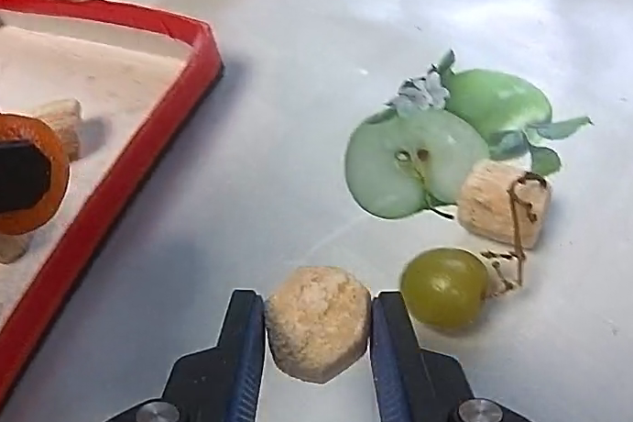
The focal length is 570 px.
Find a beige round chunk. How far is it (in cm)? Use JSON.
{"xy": [319, 335], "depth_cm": 11.5}
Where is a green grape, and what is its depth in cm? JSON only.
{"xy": [445, 289], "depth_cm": 16.2}
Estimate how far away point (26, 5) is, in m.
0.313
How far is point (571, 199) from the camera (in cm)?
19.4
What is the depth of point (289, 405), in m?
0.170
